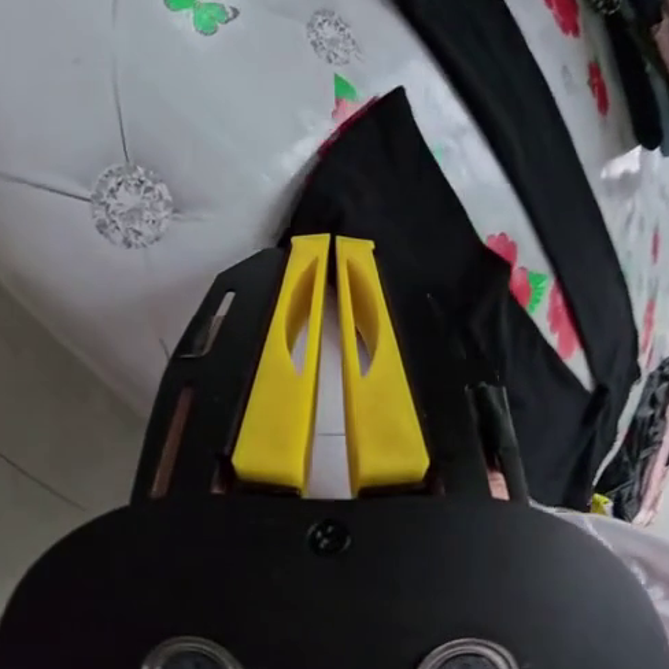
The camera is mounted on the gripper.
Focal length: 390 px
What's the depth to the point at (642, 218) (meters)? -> 0.645 meters
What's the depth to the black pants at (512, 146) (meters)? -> 0.309 meters
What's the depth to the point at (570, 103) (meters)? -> 0.381 meters
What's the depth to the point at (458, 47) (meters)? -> 0.247 meters
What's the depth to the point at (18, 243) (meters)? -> 0.139 meters
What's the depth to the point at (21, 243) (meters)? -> 0.140 meters
